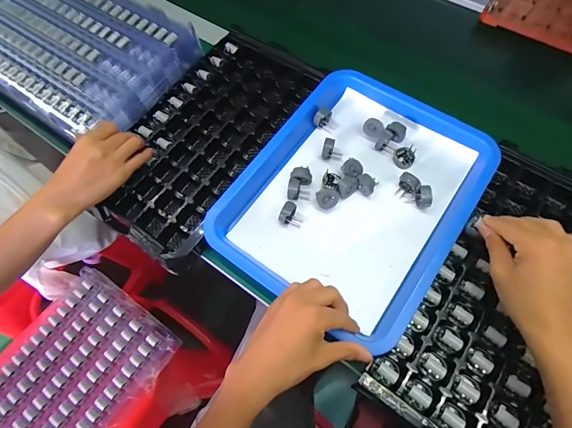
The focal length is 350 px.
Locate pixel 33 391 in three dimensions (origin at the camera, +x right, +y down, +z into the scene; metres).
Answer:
(-0.419, 0.295, 0.578)

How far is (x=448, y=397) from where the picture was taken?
34.6 cm

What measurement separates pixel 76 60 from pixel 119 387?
0.52m

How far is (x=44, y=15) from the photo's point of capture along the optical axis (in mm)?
561

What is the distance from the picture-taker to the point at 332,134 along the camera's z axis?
506 millimetres

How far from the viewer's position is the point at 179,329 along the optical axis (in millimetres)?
991

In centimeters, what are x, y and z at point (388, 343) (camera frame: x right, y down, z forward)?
(10.9, 13.8, 37.0)

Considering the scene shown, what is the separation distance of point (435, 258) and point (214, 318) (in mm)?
653

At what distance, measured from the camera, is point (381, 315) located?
403 mm

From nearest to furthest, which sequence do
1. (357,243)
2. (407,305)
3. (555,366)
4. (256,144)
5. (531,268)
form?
(555,366) → (531,268) → (407,305) → (357,243) → (256,144)

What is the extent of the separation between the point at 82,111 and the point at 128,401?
46.1 centimetres

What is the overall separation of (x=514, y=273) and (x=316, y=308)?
19.3 cm

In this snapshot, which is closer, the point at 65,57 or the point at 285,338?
the point at 285,338

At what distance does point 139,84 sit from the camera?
0.49 metres

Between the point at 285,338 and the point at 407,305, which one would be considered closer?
the point at 285,338

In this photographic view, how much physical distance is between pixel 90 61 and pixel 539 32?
711mm

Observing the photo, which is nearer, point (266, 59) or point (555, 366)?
point (555, 366)

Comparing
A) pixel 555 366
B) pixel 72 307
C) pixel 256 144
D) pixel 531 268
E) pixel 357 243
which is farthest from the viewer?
pixel 72 307

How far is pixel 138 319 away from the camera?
61.4cm

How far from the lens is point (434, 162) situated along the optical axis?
0.48 m

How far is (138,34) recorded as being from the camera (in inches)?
20.70

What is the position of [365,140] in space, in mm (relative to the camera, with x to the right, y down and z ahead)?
(114, -105, 497)

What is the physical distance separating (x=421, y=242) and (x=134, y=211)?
381mm
